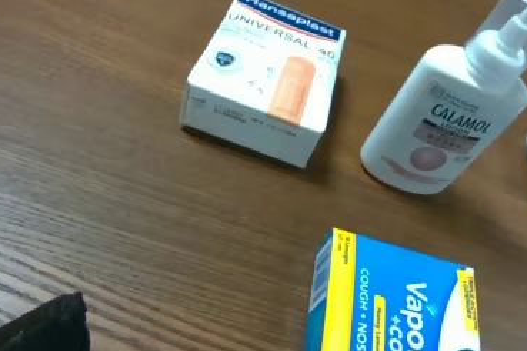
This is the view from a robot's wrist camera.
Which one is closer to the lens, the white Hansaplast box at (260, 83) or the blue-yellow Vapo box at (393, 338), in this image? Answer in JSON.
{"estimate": "blue-yellow Vapo box"}
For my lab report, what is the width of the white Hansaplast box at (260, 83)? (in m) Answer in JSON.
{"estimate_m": 0.078}
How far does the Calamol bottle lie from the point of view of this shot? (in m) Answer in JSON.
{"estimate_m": 0.238}
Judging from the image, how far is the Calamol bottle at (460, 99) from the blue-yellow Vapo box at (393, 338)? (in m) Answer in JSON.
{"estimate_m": 0.122}
